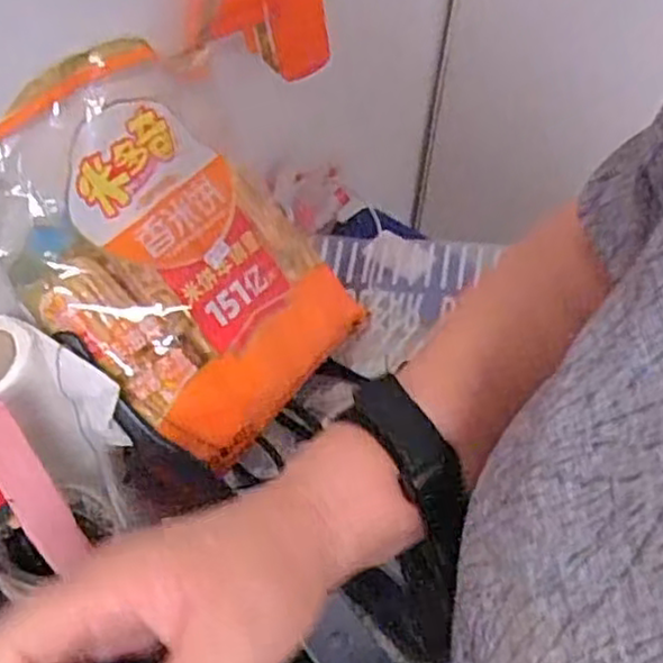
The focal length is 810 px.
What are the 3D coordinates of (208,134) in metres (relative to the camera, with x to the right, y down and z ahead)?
(-0.108, -0.169, 0.713)

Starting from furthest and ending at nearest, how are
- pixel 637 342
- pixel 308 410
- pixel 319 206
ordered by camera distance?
1. pixel 319 206
2. pixel 308 410
3. pixel 637 342

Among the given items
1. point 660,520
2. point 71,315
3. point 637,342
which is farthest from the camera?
point 71,315

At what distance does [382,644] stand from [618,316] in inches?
13.74

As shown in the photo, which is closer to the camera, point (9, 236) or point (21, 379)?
point (21, 379)

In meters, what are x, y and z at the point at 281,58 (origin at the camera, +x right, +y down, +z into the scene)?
(-0.043, -0.228, 0.704)

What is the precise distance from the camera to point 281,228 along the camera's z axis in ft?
2.19

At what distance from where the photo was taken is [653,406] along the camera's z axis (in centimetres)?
20.5

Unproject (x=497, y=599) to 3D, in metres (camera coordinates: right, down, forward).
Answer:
(0.046, 0.074, 0.221)

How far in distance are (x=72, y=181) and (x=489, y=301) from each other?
0.37 m

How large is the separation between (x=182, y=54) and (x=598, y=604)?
0.54 meters

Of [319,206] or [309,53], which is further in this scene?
[319,206]

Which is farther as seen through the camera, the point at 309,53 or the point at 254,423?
the point at 309,53

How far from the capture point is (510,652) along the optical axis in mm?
211

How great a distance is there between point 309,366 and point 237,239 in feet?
0.38

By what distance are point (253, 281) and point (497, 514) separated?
406 millimetres

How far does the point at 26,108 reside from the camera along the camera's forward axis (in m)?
0.53

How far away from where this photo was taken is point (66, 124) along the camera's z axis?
1.828 feet

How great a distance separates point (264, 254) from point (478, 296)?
214mm

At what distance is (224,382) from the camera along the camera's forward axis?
0.59m

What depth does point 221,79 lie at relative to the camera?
68.0 centimetres

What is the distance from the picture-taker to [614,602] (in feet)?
0.62

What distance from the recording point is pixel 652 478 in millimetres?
194
